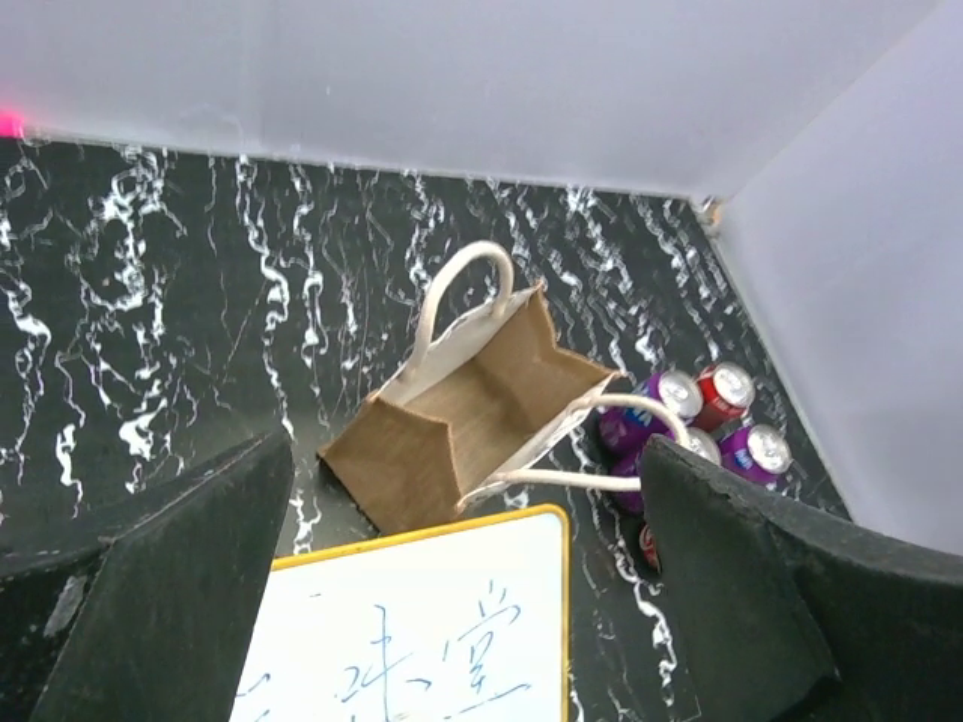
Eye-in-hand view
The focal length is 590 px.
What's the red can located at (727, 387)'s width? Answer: 0.06 m
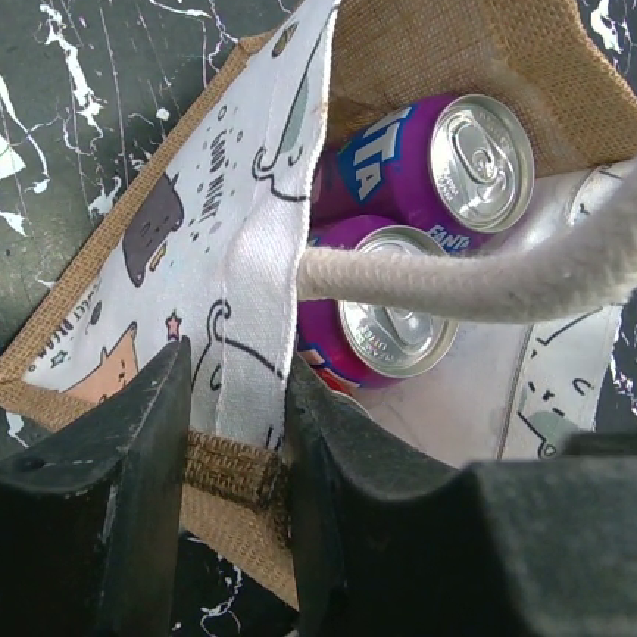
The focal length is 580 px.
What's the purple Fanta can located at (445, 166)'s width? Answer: 0.05 m
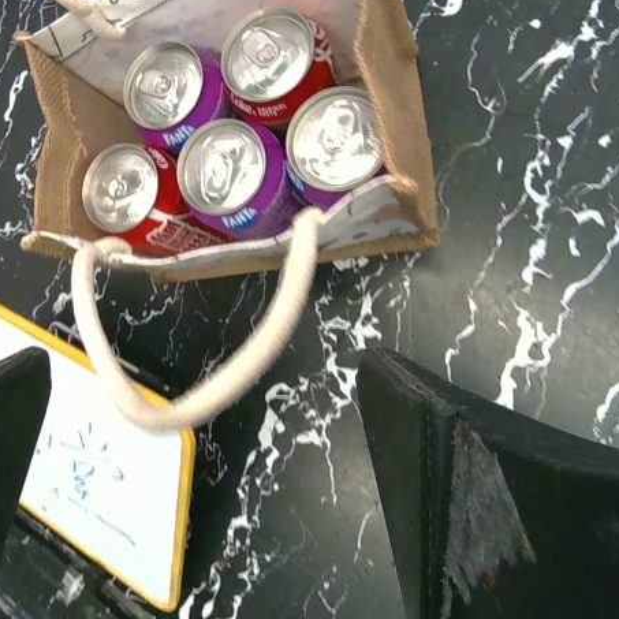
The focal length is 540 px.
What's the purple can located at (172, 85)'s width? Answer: 0.06 m
